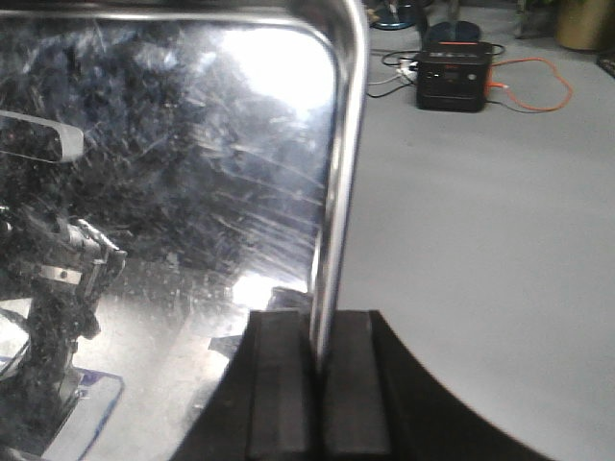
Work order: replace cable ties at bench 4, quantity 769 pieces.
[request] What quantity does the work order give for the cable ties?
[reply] The work order gives a quantity of 769 pieces.
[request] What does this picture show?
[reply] It shows a close view of a shiny object with a silvery rim beside a gripper, with a grey surface and a small black box behind.
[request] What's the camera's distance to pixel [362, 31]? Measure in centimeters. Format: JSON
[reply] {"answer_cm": 15.9}
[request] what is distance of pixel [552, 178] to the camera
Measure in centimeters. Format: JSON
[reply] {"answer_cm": 173.6}
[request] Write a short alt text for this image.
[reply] A gripper close to a shiny, silver-rimmed object over a plain grey surface.
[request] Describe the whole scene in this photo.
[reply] Dark gripper parts reach up from the bottom edge in front of a large, shiny, see-through or reflective object with a rounded metallic rim on the left. A plain grey surface fills much of the right side. Near the top, a small black box with an orange cable sits in the background.
